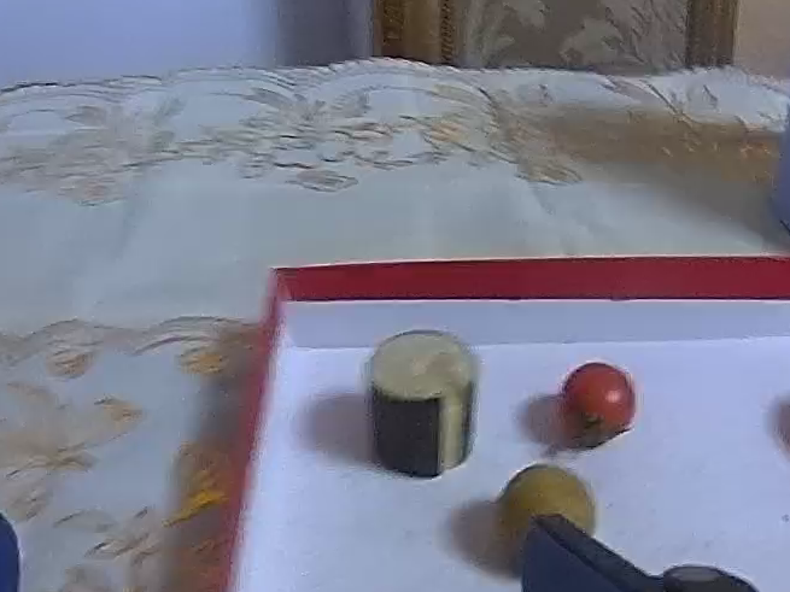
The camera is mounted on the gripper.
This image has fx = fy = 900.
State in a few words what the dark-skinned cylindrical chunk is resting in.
In the red-edged tray
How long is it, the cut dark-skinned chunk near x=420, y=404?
1.9 in
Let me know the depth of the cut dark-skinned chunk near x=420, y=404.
10.4 in
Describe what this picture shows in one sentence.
A white tray with red edges sits on a cream cloth with a gold floral pattern, holding a dark-skinned cut chunk, a small round red item and a yellowish-green round item, with part of a dark gripper at the bottom.
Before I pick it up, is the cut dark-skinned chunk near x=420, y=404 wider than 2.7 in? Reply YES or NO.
NO
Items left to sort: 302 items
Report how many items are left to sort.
There are 302 items left to sort.
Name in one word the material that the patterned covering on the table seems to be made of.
Fabric
